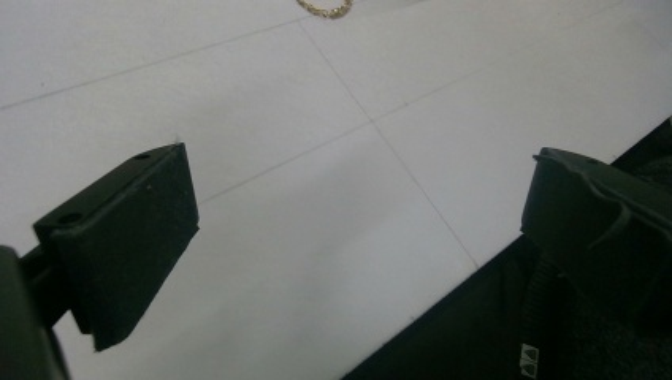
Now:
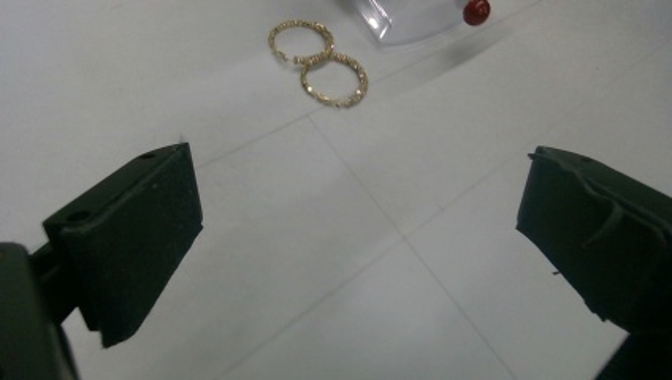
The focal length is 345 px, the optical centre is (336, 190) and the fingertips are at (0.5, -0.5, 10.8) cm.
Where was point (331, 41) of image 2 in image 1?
out of view
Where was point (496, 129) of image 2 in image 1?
[463, 49]
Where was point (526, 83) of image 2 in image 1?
[495, 17]
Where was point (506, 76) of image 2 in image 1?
[477, 10]
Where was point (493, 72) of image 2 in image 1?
[466, 5]
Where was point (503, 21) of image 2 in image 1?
out of view
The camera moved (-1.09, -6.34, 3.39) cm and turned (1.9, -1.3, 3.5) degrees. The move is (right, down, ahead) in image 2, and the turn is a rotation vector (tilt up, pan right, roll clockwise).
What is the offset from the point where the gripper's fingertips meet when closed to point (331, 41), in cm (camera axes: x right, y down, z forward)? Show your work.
Same point in image 1: out of view, so can't triangulate
Estimated depth ≈ 23.8 cm
Right of the camera = (x - centre x) · depth / focal length = (331 - 336) · 23.8 / 345 = -0.3 cm
Down from the camera = (y - centre y) · depth / focal length = (41 - 190) · 23.8 / 345 = -10.3 cm
Offset = (right, down, depth) - fingertips = (-0.3, -10.3, 23.8) - (0.5, -0.5, 10.8) = (-0.8, -9.8, 13.0) cm
Between the fingers? no
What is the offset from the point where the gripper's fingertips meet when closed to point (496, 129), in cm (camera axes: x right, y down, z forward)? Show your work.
Same point in image 1: (463, 49)
Lens distortion: small
With the camera's turn undone = (463, 49) rotated by (-1.9, 1.3, -3.5) degrees = (462, 53)
Shift in y = 53 - 129 = -76 px
Pixels from centre = 53 - 190 = -137 px
Depth = (focal length · move down - pixels from centre · move ahead) / shift = (345 · (-6.34) - (-137) · 3.39) / (-76) = (-2187.3 - (-464.43)) / (-76) = -1722.87 / (-76) = 22.7 cm
Right of the camera = (x - centre x) · depth / focal length = (496 - 336) · 22.7 / 345 = 10.5 cm
Down from the camera = (y - centre y) · depth / focal length = (129 - 190) · 22.7 / 345 = -4.0 cm
Offset = (right, down, depth) - fingertips = (10.5, -4.0, 22.7) - (0.5, -0.5, 10.8) = (10.0, -3.5, 11.9) cm
Between the fingers? no
